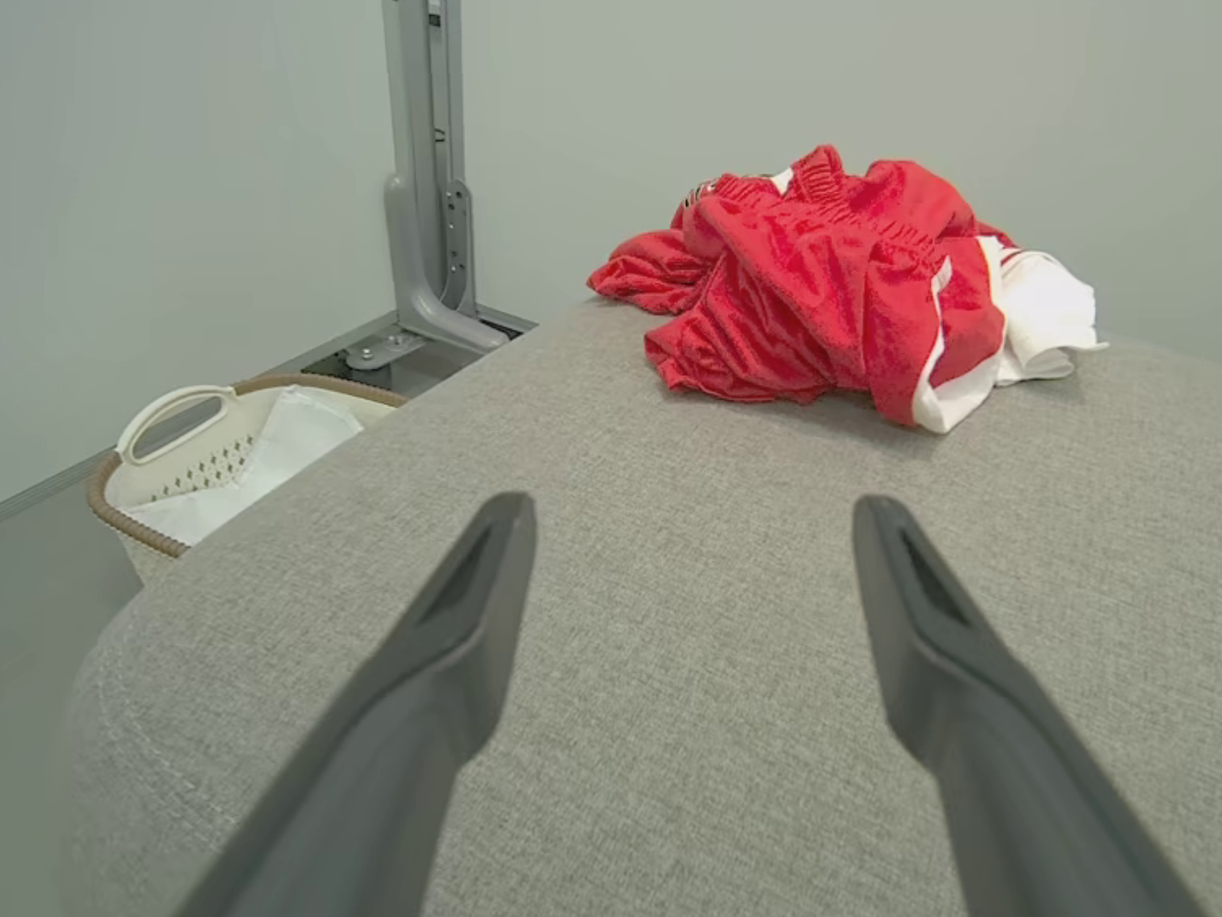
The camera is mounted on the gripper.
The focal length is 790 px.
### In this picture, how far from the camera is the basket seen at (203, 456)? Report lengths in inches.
27.3 inches.

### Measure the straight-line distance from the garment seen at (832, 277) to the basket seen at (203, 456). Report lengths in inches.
24.0 inches.

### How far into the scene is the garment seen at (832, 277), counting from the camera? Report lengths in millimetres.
321 millimetres.

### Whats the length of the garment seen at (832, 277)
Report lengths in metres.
0.258 metres.

